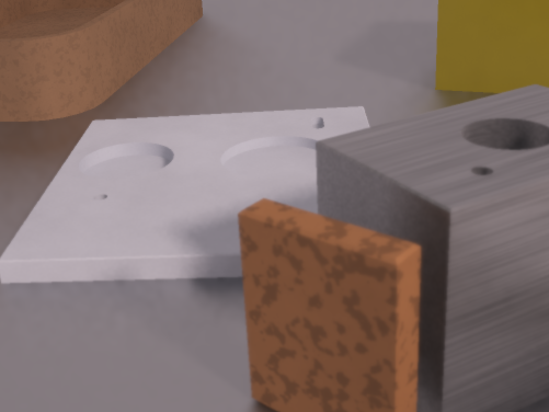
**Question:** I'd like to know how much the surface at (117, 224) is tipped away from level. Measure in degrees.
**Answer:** 0°

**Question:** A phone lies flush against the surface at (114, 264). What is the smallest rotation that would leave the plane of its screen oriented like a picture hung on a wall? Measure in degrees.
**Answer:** 1°

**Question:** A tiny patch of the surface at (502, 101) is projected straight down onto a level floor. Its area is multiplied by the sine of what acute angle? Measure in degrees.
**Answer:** 90°

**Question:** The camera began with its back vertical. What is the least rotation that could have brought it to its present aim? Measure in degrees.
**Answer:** 26°

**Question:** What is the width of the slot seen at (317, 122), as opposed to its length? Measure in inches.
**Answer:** 0.2 inches

